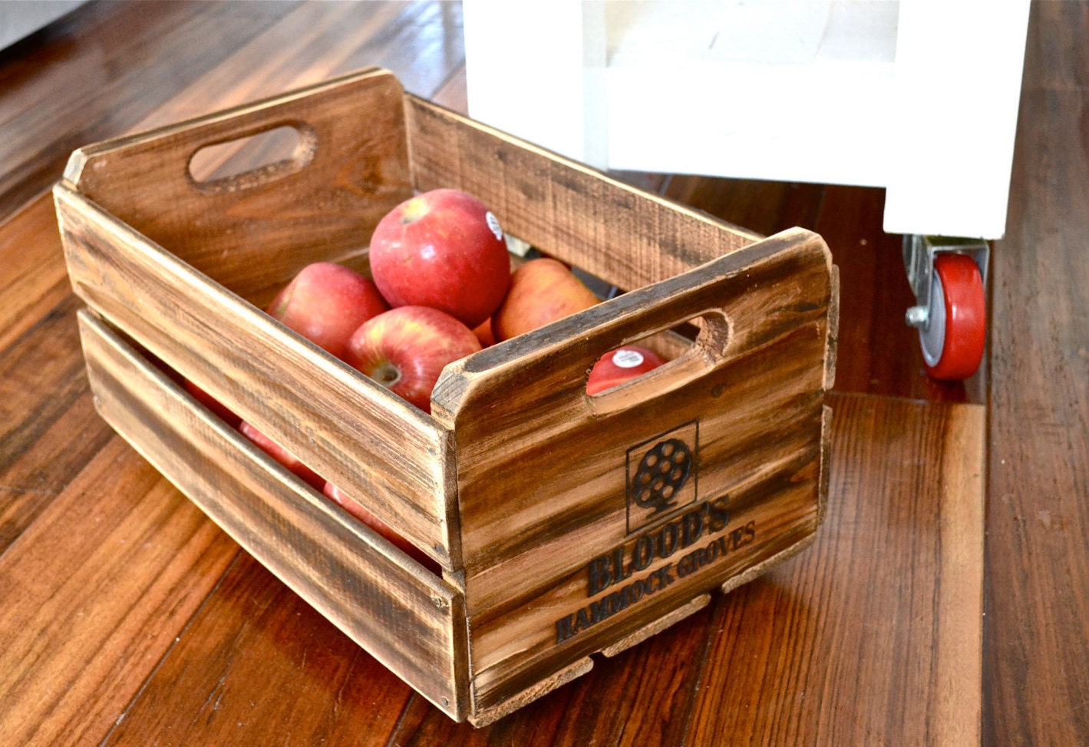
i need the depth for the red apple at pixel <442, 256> 1.18 m
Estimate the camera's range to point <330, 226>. 1.36 m
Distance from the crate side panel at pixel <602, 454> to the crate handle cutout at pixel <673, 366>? 0.06 m
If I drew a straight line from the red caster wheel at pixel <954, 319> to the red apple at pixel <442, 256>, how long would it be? 0.36 m
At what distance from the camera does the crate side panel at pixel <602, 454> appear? 0.99 m
